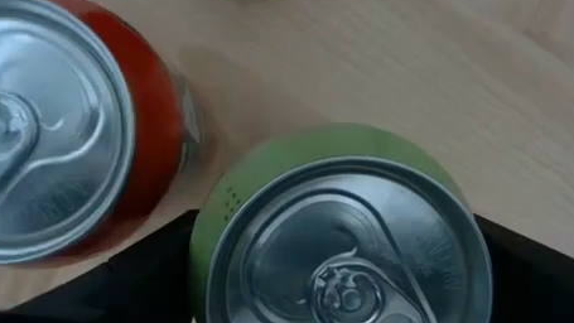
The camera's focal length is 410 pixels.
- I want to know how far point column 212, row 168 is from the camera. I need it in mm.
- Roughly 202 mm from the viewpoint.
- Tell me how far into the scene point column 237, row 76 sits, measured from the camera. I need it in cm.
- Around 20.2 cm.
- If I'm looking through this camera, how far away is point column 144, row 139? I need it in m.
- The depth is 0.087 m.
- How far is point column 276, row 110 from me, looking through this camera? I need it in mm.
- Around 204 mm.
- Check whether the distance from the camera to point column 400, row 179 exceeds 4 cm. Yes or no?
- Yes.
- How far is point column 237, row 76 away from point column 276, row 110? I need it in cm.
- My estimate is 2.5 cm.
